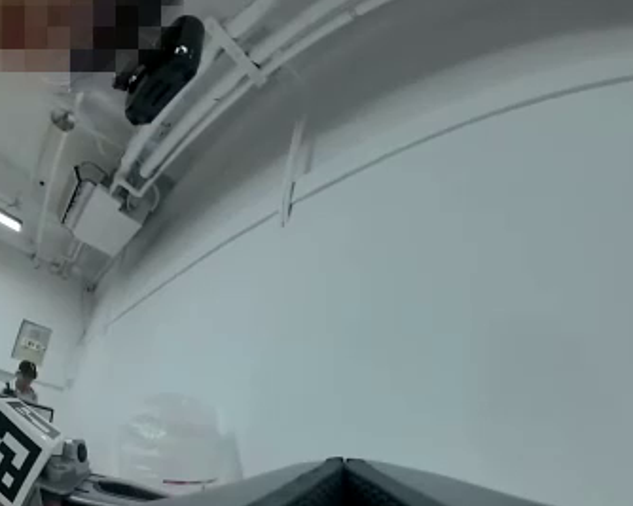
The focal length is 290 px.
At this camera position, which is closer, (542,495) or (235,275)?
(542,495)

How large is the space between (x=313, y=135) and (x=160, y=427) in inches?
59.35

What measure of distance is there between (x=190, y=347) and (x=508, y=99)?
5.207ft

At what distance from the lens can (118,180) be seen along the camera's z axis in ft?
7.128

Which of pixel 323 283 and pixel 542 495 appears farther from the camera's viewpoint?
pixel 323 283

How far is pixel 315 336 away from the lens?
778 millimetres

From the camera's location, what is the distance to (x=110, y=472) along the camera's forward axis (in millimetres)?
1283

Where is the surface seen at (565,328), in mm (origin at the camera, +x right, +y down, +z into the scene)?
(461, 115, 404)

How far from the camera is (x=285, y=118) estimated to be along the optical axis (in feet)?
6.621

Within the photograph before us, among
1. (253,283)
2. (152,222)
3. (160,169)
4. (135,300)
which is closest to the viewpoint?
(253,283)

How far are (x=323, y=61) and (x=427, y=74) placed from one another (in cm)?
121.8

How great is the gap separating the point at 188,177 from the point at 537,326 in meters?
3.059

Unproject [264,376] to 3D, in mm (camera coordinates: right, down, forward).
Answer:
(-169, 375, 824)

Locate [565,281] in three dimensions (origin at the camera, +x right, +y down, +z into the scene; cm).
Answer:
(48.8, 2.9, 44.9)

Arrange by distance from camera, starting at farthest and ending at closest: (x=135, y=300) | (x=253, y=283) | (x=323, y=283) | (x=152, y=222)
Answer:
(x=152, y=222) → (x=135, y=300) → (x=253, y=283) → (x=323, y=283)

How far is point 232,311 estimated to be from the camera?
1129 mm

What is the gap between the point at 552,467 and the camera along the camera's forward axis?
0.289 metres

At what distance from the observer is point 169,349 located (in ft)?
4.503

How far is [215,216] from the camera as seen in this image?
1.858 m

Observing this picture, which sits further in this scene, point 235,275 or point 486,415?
point 235,275

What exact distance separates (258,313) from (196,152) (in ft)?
7.543

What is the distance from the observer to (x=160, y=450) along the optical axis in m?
0.577

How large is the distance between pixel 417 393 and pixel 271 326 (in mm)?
545
